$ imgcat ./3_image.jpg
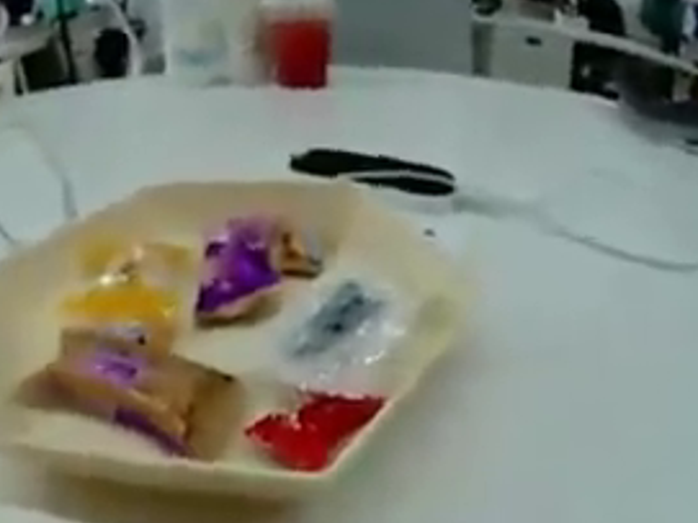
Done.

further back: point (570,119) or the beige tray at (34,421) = point (570,119)
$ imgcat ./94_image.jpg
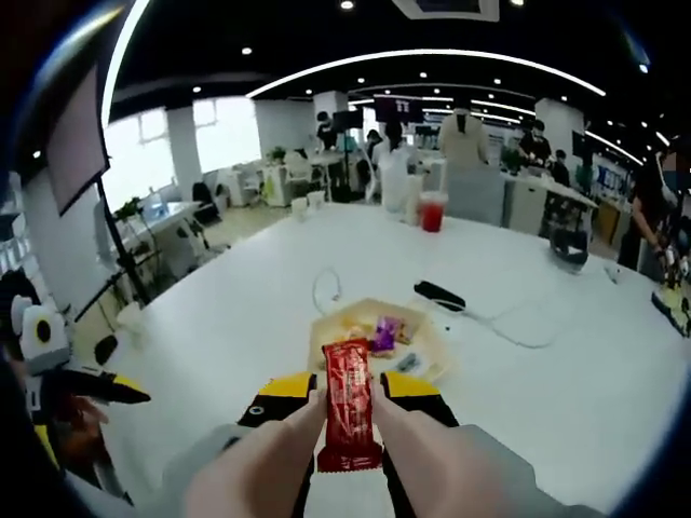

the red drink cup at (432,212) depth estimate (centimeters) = 68.5
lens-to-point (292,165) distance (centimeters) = 315.7
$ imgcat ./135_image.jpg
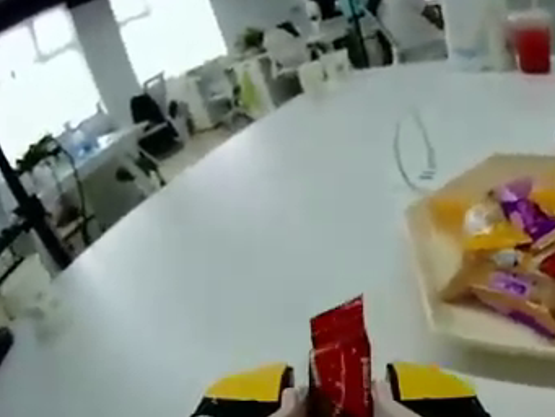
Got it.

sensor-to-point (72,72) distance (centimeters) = 377.9
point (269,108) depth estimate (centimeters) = 377.9
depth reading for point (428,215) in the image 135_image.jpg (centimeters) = 24.6
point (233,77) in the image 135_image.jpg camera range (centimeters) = 399.6
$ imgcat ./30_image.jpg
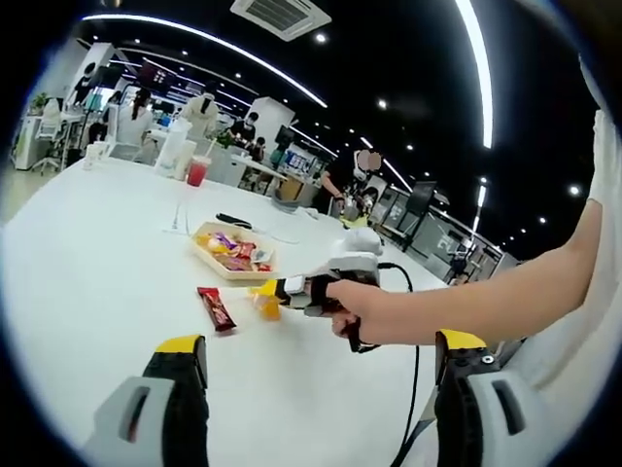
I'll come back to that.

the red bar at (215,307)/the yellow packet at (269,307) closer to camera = red bar
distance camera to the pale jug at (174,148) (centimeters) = 63.2
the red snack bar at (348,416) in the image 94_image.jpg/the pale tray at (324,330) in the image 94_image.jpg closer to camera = red snack bar
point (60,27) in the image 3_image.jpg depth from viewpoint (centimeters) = 320.7
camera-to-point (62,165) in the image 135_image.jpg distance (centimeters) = 200.2
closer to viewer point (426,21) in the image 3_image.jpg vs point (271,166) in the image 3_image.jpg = point (271,166) in the image 3_image.jpg
